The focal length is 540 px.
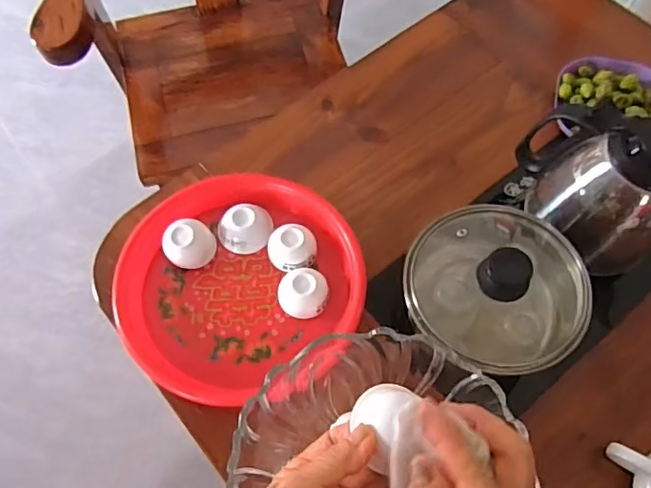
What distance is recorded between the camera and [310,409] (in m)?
0.472

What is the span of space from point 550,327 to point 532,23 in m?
0.444

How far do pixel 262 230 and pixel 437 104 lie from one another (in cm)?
26.8

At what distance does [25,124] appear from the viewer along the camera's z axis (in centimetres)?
162.7

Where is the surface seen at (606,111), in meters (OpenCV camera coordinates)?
(0.245, -0.113, 0.498)

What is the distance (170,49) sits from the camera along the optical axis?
122.5 cm

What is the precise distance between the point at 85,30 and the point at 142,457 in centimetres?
88.4

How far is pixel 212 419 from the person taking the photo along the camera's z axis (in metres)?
0.525

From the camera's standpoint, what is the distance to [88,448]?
3.796 ft

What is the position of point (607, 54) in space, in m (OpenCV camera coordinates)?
(0.347, -0.230, 0.710)

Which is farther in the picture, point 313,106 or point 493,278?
point 313,106

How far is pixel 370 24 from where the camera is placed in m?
1.784

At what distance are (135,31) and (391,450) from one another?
48.47 inches

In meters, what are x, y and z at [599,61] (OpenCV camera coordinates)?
(0.333, -0.219, 0.701)

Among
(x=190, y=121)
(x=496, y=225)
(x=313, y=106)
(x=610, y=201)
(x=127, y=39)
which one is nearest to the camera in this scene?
(x=610, y=201)

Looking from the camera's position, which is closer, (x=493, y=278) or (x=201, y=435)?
(x=493, y=278)

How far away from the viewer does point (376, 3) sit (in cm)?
179.5

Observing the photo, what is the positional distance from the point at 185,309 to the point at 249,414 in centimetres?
18.2

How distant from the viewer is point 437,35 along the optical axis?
72.7cm

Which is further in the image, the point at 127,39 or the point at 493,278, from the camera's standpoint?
the point at 127,39

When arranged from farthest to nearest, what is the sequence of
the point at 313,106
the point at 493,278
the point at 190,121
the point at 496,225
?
the point at 190,121 > the point at 313,106 > the point at 496,225 > the point at 493,278

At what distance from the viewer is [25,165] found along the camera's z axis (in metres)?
1.579

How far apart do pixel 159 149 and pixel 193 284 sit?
605 mm
